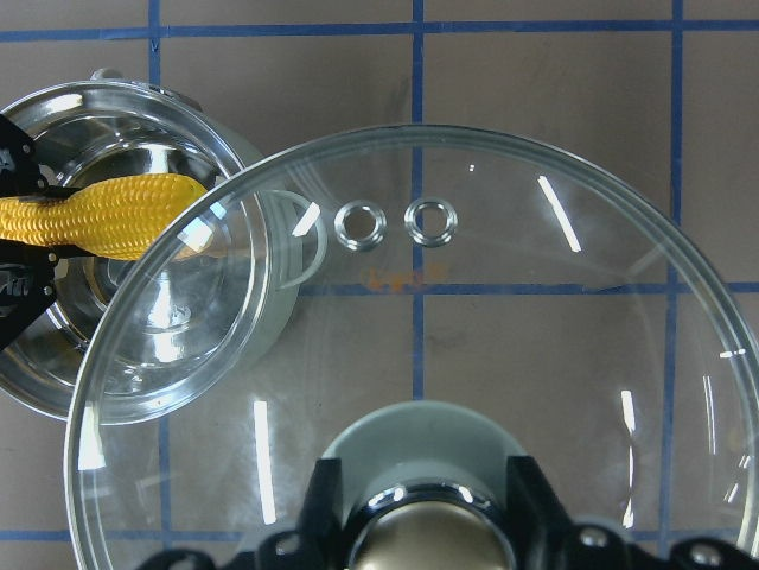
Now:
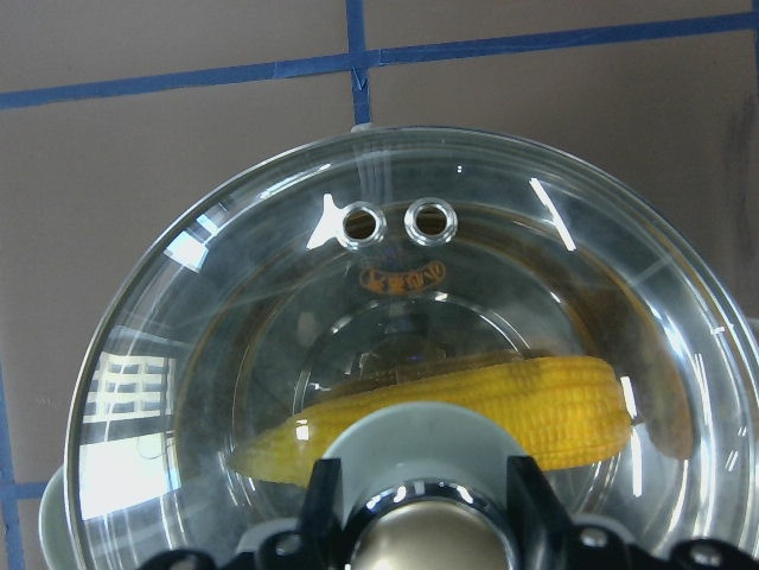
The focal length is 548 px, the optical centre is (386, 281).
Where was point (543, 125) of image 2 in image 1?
[270, 85]
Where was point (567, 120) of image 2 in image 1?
[285, 84]
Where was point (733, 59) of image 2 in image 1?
[397, 53]
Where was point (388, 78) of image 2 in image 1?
[172, 46]
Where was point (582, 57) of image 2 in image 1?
[298, 43]
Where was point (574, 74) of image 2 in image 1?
[292, 53]
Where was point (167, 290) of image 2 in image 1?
out of view
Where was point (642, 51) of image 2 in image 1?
[337, 42]
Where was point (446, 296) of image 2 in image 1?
hidden
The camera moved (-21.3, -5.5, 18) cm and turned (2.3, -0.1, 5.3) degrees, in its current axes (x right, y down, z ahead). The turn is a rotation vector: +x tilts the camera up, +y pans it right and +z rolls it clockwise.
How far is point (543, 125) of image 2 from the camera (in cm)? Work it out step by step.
Same point in image 1: (270, 85)
Lens distortion: small
With the camera's turn undone = (270, 85) rotated by (-2.3, 0.1, -5.3) degrees = (256, 121)
Shift in x = 256 - 543 = -287 px
Pixels from centre = 256 - 386 = -130 px
Depth = (focal length · move right - pixels from centre · move ahead) / shift = (548 · (-21.3) - (-130) · 18) / (-287) = (-11672.4 - (-2340)) / (-287) = -9332.4 / (-287) = 32.5 cm
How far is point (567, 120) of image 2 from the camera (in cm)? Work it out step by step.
Same point in image 1: (285, 84)
Lens distortion: small
With the camera's turn undone = (285, 84) rotated by (-2.3, 0.1, -5.3) degrees = (271, 118)
Shift in x = 271 - 567 = -296 px
Pixels from centre = 271 - 386 = -115 px
Depth = (focal length · move right - pixels from centre · move ahead) / shift = (548 · (-21.3) - (-115) · 18) / (-296) = (-11672.4 - (-2070)) / (-296) = -9602.4 / (-296) = 32.4 cm
